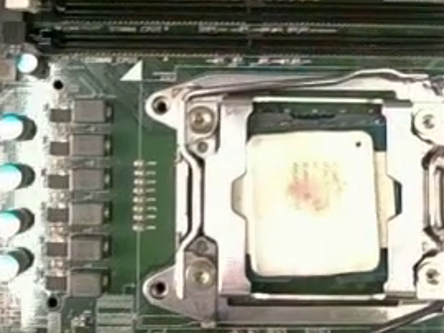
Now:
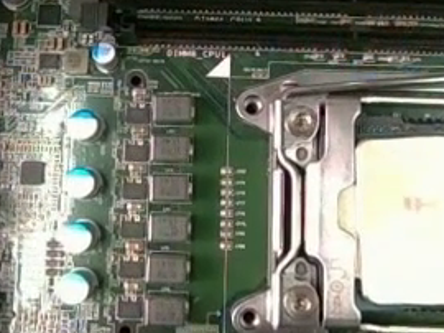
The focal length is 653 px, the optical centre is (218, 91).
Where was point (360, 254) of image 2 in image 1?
[251, 234]
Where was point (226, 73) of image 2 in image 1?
[137, 77]
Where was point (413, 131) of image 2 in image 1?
[300, 125]
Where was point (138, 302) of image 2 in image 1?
[63, 277]
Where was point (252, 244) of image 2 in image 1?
[161, 226]
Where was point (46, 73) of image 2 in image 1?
out of view
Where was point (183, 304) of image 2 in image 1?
[101, 278]
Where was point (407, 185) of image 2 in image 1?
[291, 174]
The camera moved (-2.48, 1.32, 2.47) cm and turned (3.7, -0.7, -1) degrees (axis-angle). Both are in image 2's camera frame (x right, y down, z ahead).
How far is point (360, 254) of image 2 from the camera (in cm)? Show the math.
In image 1: (251, 234)
Lens distortion: small
Without the rotation = (251, 234) rotated by (-3.7, 0.7, 1) degrees = (257, 280)
Parallax in x = 257 - 360 = -103 px
Pixels from centre = 257 - 218 = 39 px
Depth = (focal length × move right - pixels from centre × move ahead) / parallax = (653 × (-2.48) - 39 × 2.47) / (-103) = (-1619.44 - 96.33) / (-103) = -1715.77 / (-103) = 16.7 cm
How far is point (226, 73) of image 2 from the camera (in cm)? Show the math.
In image 1: (137, 77)
Lens distortion: small
Without the rotation = (137, 77) rotated by (-3.7, 0.7, 1) degrees = (145, 118)
Parallax in x = 145 - 226 = -81 px
Pixels from centre = 145 - 218 = -73 px
Depth = (focal length × move right - pixels from centre × move ahead) / parallax = (653 × (-2.48) - (-73) × 2.47) / (-81) = (-1619.44 - (-180.31)) / (-81) = -1439.13 / (-81) = 17.8 cm
